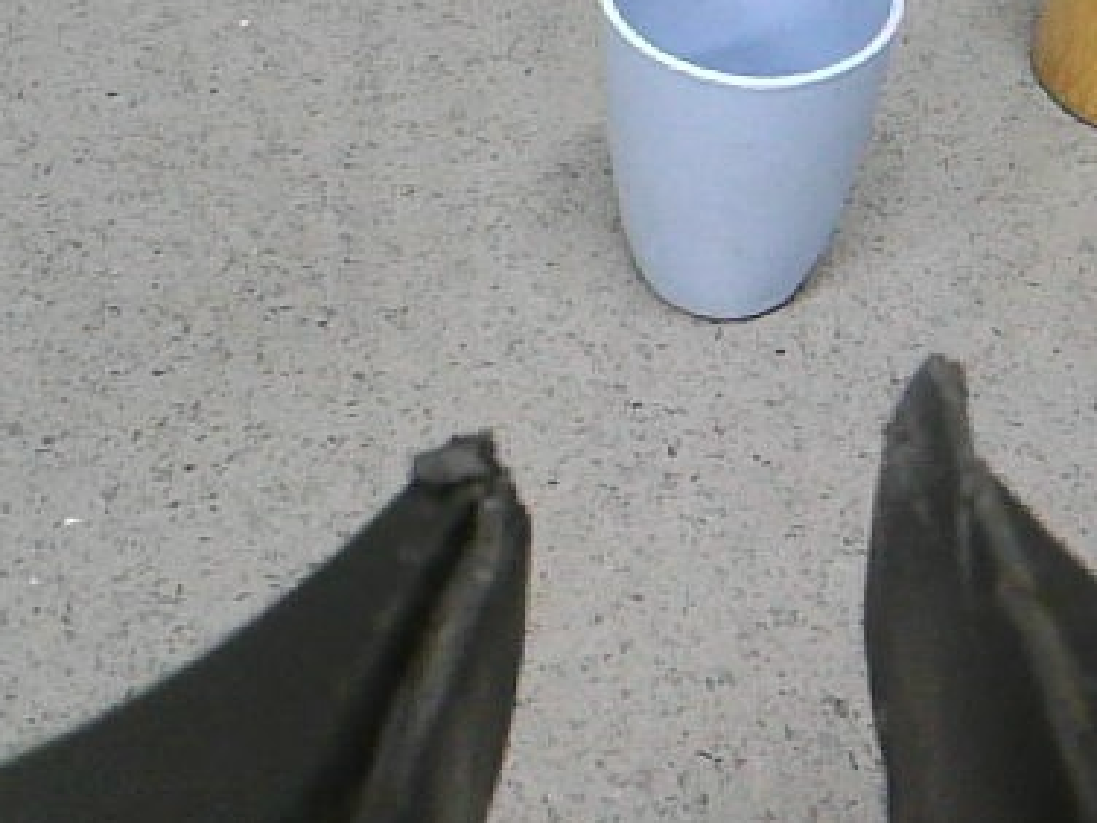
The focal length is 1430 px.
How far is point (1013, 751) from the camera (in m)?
0.087
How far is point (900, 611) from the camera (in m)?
0.115
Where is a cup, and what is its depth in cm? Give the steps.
Pixel: (754, 10)
Endpoints: (608, 105), (873, 105)
Span in pixels = 873 - 608 = 265 px
Physical span ≈ 6.9 cm
Depth = focal length · physical span / span in pixels = 1430 · 6.9 / 265 = 37.2 cm
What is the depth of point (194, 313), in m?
0.413
